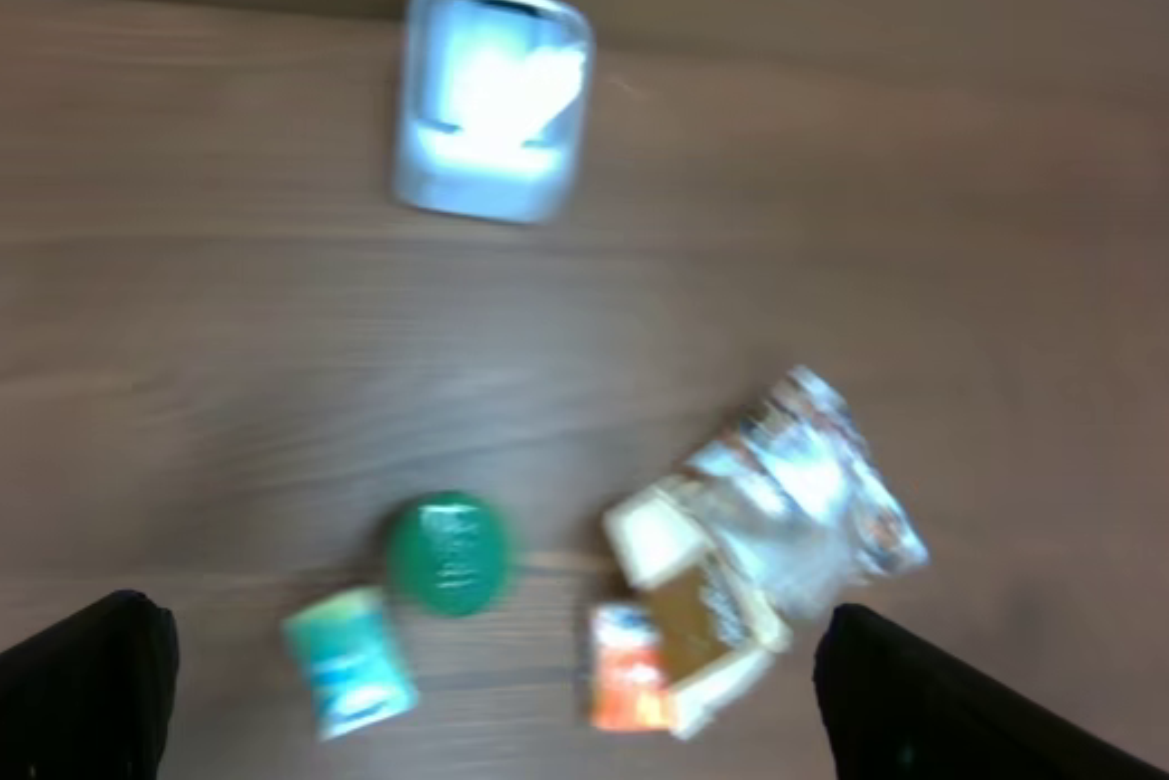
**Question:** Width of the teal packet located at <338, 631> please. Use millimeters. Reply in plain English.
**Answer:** The breadth of the teal packet located at <338, 631> is about 52 mm.

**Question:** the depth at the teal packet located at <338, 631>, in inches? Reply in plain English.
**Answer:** Looking through the camera, the teal packet located at <338, 631> is about 16.3 in away.

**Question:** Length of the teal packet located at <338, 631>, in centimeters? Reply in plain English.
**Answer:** In real life, the teal packet located at <338, 631> is about 7.3 cm long.

